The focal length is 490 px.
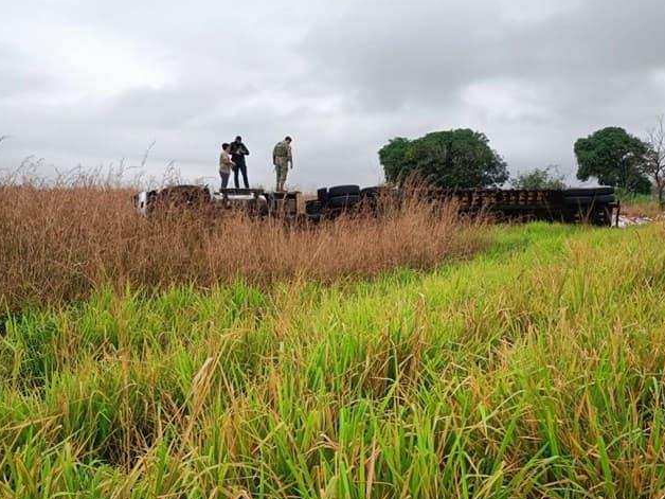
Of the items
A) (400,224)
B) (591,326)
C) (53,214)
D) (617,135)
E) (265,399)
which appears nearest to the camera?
(265,399)

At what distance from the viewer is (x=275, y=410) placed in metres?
1.56

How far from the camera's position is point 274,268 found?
4.69 metres

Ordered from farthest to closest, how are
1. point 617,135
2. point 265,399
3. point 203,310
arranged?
1. point 617,135
2. point 203,310
3. point 265,399

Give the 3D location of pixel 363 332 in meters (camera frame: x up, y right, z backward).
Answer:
(-0.37, 0.14, -2.20)

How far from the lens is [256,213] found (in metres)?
7.30

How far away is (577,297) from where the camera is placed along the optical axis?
2.80 meters

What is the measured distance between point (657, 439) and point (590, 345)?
726 mm

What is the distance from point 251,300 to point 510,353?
2363mm

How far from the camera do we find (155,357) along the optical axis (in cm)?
233

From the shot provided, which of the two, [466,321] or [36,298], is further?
[36,298]

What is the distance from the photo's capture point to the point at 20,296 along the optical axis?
144 inches

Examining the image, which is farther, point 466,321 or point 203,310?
point 203,310

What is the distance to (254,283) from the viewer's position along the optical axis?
4.38 m

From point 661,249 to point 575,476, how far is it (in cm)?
373

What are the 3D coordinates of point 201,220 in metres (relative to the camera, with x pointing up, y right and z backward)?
(0.33, -1.51, -5.69)

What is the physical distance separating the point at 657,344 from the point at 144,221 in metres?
4.55

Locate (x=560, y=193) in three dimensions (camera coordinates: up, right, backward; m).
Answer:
(1.38, 5.60, -11.76)

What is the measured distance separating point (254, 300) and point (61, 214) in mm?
2277

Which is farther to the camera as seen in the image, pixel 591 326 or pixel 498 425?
pixel 591 326

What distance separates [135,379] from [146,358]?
29 cm

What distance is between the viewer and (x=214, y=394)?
190cm

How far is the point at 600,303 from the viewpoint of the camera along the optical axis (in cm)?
260
